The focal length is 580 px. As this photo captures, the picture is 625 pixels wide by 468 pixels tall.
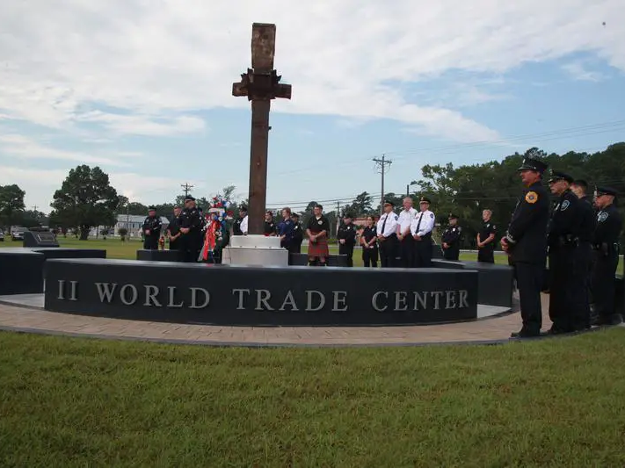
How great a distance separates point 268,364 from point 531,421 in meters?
1.96

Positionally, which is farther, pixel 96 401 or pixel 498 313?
pixel 498 313

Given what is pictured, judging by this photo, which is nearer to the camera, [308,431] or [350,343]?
[308,431]

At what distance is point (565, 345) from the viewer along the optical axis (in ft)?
18.6

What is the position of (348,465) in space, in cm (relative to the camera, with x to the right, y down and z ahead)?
(18, 114, 285)

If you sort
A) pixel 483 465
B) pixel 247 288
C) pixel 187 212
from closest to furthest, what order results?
pixel 483 465
pixel 247 288
pixel 187 212

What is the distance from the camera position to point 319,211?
1356 centimetres

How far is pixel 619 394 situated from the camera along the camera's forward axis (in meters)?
4.00

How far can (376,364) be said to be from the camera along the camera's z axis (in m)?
4.60

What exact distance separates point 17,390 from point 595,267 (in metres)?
7.43

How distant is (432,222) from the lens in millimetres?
11467

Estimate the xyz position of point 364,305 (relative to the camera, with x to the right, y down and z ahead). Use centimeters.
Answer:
(63, 86, 701)

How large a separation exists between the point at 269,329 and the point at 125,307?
5.95 ft

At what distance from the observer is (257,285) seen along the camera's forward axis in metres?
6.76

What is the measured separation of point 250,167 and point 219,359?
20.1 ft

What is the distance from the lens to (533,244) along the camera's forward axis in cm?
645

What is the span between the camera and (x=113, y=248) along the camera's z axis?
115 feet

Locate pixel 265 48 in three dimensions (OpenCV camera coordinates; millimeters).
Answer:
(-842, -3351, 10475)

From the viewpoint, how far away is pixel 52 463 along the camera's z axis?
278cm

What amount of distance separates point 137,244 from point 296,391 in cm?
5625

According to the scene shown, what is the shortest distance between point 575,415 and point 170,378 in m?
2.64

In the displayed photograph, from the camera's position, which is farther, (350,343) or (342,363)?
(350,343)

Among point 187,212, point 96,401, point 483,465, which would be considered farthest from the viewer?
point 187,212
